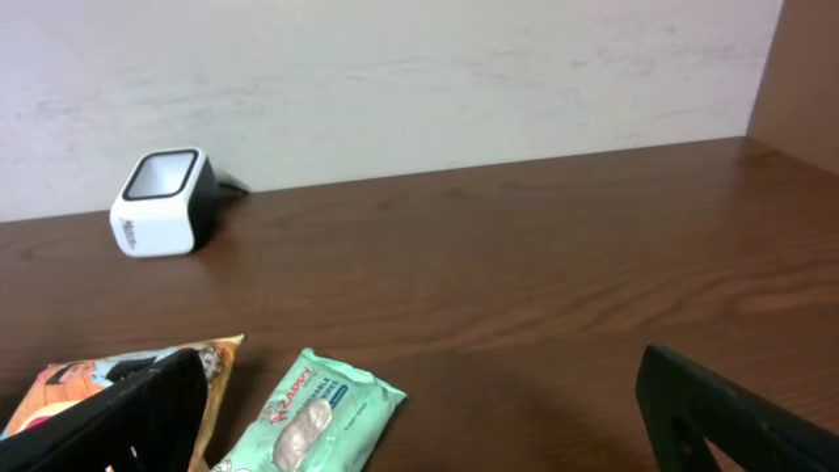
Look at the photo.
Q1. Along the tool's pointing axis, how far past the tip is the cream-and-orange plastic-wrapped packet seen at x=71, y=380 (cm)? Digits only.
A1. 11.1

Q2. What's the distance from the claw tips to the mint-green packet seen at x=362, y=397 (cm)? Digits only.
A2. 18.3

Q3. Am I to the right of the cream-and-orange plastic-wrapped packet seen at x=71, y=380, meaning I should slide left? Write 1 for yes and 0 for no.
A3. 1

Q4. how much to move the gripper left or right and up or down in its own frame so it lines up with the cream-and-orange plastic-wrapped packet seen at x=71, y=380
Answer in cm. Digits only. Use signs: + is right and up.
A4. -19.8, -10.5

